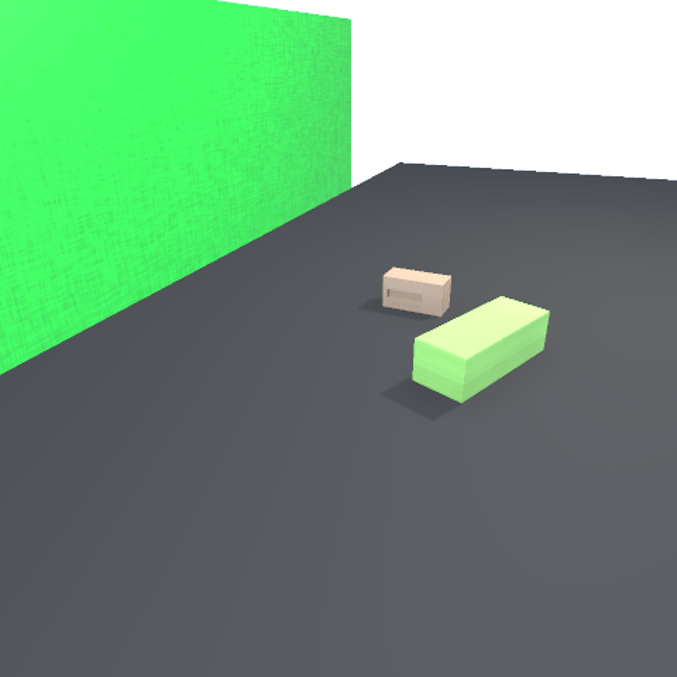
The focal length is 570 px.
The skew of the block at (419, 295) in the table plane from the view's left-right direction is 27 deg.
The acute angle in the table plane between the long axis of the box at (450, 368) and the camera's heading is 47 deg.
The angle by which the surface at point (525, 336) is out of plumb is 0 deg.
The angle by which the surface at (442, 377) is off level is 90 deg.
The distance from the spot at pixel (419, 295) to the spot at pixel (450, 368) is 20.7cm.
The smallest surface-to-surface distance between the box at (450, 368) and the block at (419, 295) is 7.5cm.
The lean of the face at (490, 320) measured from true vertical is 90 deg.
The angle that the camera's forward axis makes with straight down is 64 deg.
